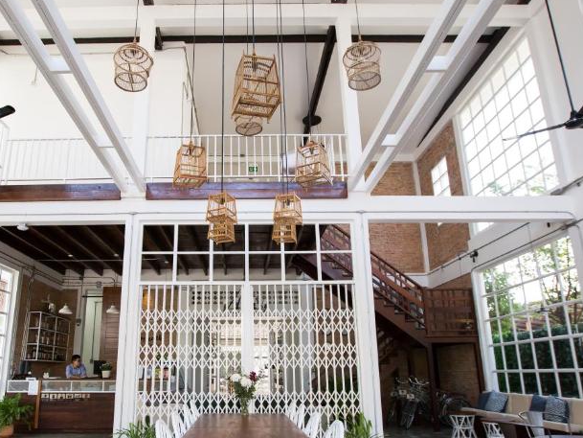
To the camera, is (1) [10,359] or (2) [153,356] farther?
(1) [10,359]

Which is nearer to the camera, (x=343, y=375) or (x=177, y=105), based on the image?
(x=343, y=375)

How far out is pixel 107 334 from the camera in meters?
9.58

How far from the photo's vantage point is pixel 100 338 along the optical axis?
387 inches

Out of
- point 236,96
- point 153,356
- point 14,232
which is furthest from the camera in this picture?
point 14,232

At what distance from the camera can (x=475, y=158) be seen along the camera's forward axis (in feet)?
29.5

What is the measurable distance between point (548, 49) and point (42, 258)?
971 cm

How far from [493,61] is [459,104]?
125 centimetres

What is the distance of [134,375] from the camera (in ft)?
18.0

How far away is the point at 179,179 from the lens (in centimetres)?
416

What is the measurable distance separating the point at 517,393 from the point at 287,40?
7.01 metres

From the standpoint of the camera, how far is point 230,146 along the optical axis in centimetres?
971

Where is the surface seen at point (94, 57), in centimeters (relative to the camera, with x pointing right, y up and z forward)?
(-348, 283, 760)

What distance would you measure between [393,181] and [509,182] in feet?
12.4

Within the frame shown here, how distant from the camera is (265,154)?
35.5 ft

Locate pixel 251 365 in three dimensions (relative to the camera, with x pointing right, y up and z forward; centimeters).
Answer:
(-55, -194, 574)

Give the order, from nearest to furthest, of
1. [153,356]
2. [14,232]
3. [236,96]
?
1. [236,96]
2. [153,356]
3. [14,232]

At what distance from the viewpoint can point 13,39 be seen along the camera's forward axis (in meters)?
7.27

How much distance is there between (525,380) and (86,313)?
9.08m

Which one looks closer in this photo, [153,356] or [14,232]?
[153,356]

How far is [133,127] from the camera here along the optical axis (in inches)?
250

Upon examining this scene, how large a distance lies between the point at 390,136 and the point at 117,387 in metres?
4.47

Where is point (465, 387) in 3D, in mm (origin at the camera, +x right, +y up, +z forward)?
(3327, -3291, 8895)
